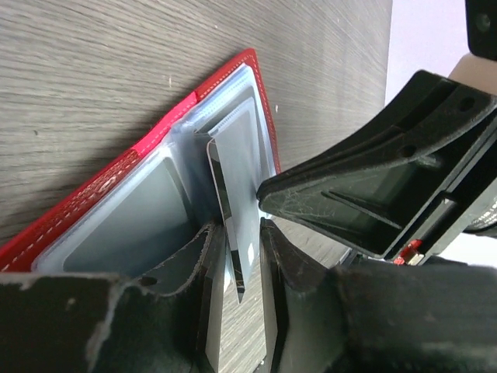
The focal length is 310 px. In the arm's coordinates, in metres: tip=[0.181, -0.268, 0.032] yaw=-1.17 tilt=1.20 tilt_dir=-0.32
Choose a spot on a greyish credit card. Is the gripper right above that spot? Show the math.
Greyish credit card: pixel (241, 245)
Where the gripper would land: (240, 225)
Gap right in the picture ≈ -0.001 m
Gap up in the picture ≈ -0.010 m
Picture right, in the arm's axes = (cos(yaw), sin(yaw)) = (cos(-1.17), sin(-1.17)) = (0.390, -0.921)
Picture up, in the arm's axes = (-sin(yaw), cos(yaw)) = (0.921, 0.390)
Move = gap right × picture right + gap up × picture up = -0.001 × (0.390, -0.921) + (-0.010) × (0.921, 0.390) = (-0.010, -0.003) m
Target = tip + move = (0.181, -0.268) + (-0.010, -0.003) = (0.171, -0.271) m
Length of the move = √((-0.010)² + (-0.003)²) = 0.010 m
Lined up (within 0.02 m)? 0.010 < 0.02, so yes
